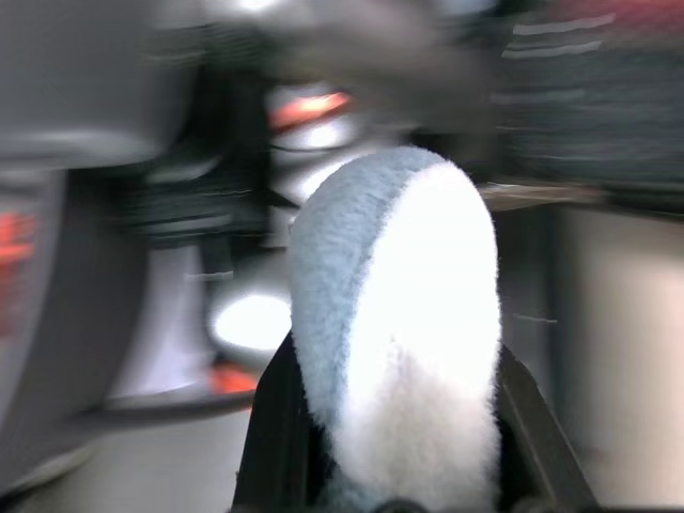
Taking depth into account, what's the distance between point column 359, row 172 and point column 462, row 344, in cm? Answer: Roughly 3.2 cm.
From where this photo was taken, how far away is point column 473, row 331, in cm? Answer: Roughly 6.4 cm.
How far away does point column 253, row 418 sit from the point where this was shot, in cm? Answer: Roughly 6.5 cm.
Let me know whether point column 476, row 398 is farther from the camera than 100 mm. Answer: No.
